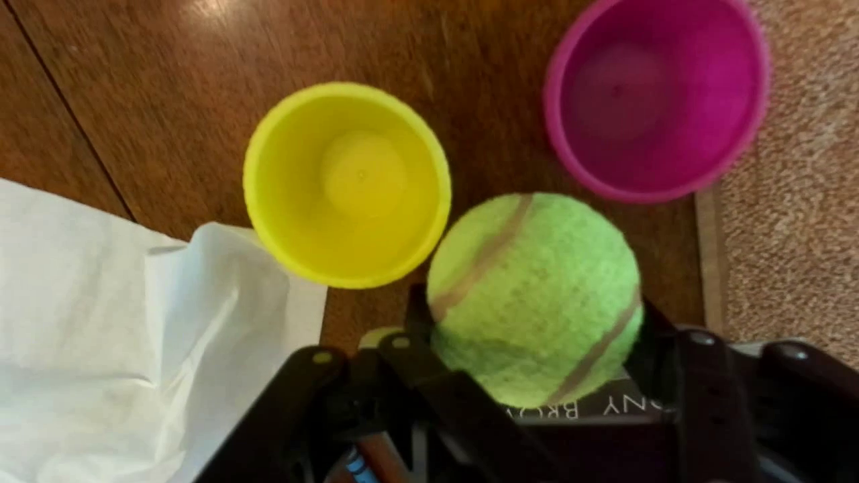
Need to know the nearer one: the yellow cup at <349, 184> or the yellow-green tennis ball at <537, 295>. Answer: yellow-green tennis ball
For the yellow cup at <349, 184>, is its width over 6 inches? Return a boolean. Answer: false
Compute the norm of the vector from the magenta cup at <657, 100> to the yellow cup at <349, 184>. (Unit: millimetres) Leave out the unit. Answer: 106
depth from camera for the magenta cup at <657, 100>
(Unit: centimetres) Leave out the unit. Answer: 16.2
